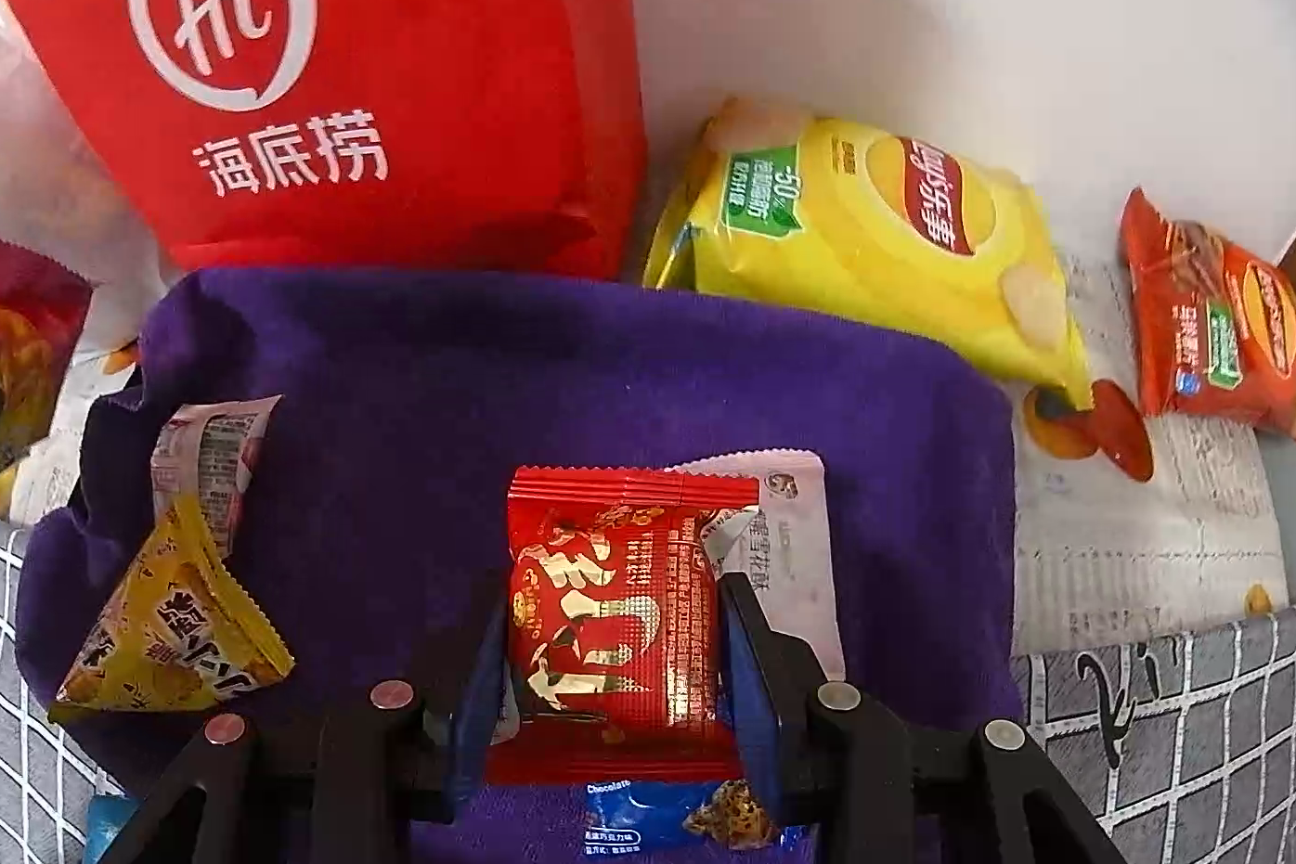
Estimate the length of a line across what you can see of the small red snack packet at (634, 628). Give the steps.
Actual size ≈ 3.9 cm
Opposite edges: (509, 621), (717, 634)
Apparent size = √((717 - 509)² + (634 - 621)²) = 208 px
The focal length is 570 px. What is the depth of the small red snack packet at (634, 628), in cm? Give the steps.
Depth = focal length × actual size / apparent size = 570 × 3.9 / 208 = 10.7 cm
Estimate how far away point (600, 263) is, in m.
0.19
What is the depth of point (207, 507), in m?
0.16
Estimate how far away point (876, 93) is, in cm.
20.5
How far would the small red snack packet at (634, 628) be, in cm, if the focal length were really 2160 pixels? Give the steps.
Depth = focal length × actual size / apparent size = 2160 × 3.9 / 208 = 40.5 cm
